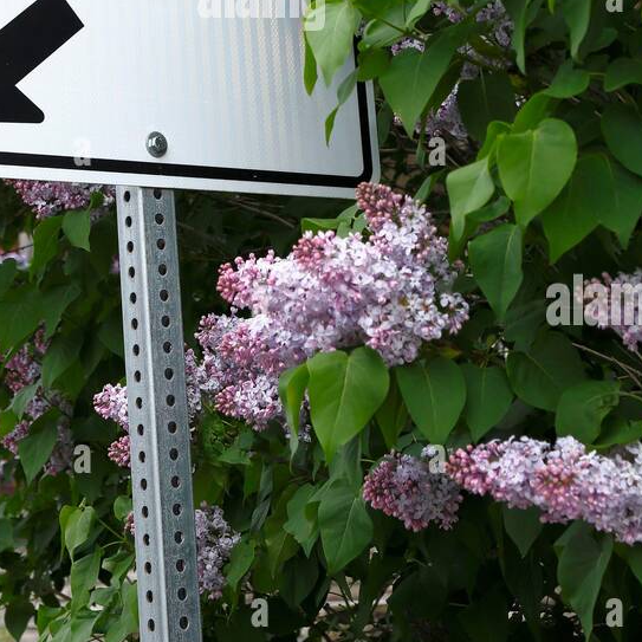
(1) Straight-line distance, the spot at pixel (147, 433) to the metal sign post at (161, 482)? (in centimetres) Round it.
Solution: About 5 cm
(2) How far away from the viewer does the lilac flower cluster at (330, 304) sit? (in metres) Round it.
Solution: About 2.25 m
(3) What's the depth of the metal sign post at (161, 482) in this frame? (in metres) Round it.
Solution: About 2.22 m
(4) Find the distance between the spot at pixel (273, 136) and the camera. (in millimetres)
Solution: About 2482 mm
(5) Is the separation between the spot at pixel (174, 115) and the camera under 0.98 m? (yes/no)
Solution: No
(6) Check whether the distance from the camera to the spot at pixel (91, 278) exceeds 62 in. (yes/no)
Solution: Yes
